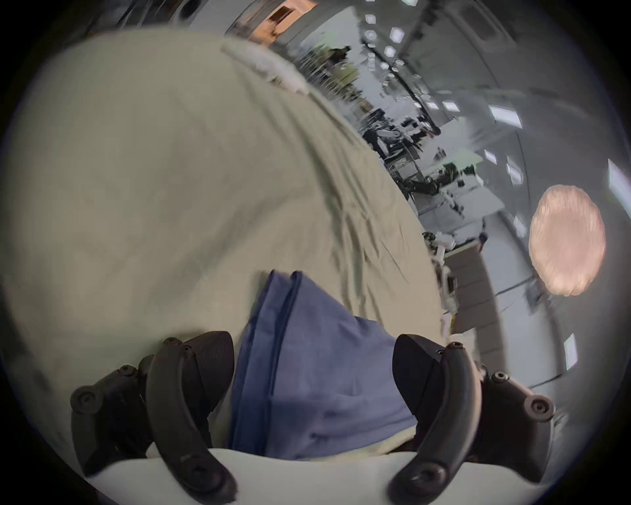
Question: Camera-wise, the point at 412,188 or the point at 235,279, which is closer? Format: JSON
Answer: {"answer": "point at 235,279"}

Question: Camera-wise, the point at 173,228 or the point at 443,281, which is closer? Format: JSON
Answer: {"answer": "point at 173,228"}

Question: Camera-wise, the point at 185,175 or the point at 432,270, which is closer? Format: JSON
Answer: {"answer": "point at 185,175"}

